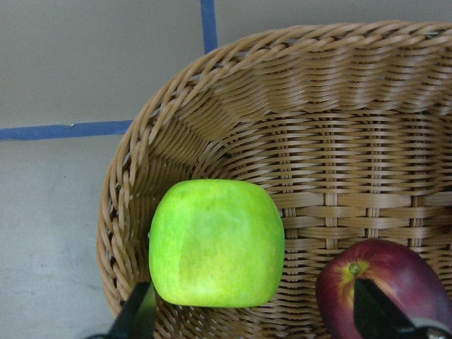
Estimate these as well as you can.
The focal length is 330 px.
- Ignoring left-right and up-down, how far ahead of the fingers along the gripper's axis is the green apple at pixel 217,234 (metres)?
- 0.020 metres
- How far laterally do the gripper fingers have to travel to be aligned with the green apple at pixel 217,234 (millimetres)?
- left 17 millimetres
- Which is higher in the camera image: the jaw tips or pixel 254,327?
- the jaw tips
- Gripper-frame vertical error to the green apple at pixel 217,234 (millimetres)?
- up 20 millimetres
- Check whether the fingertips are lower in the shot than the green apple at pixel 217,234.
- yes
